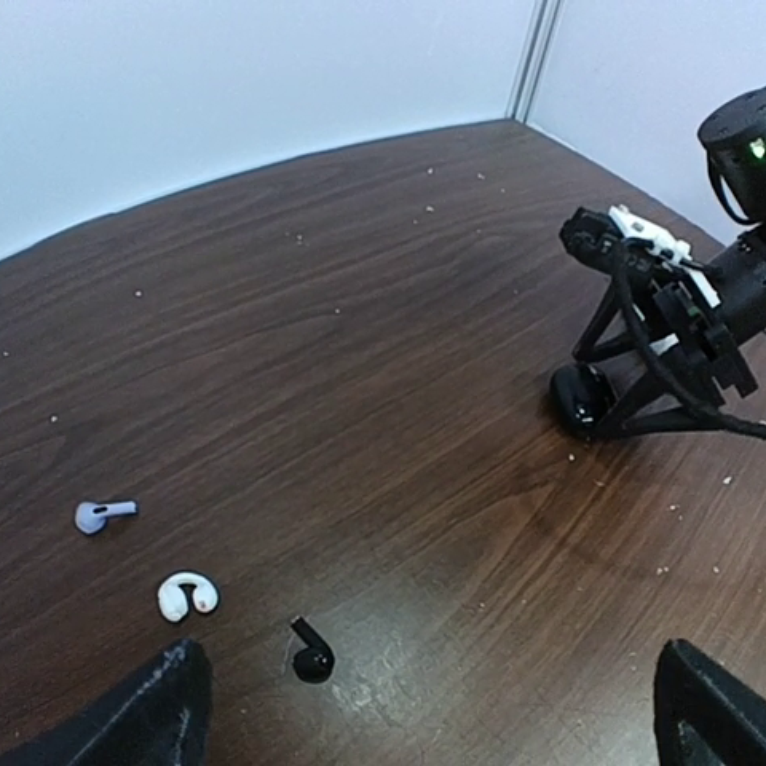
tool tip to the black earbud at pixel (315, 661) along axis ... 88 millimetres
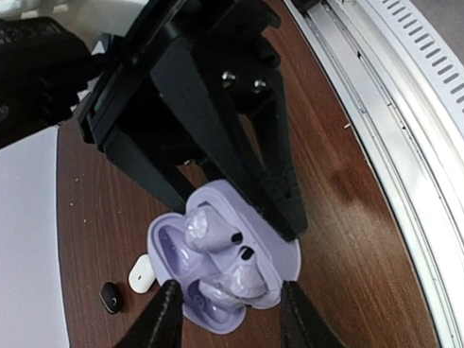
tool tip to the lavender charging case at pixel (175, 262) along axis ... 12 millimetres
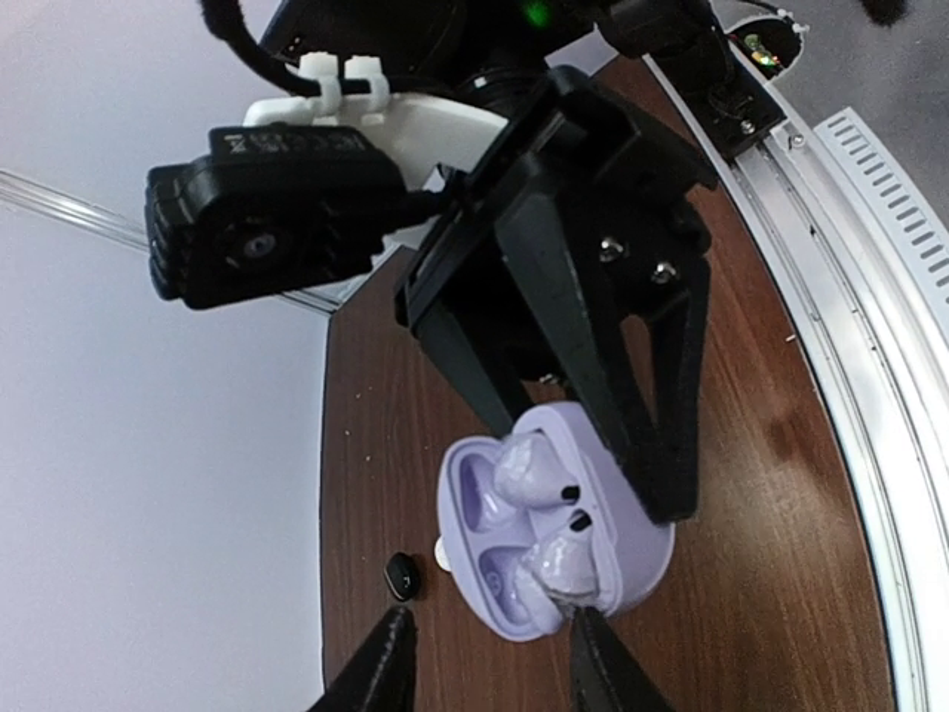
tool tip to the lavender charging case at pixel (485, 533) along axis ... 19 millimetres
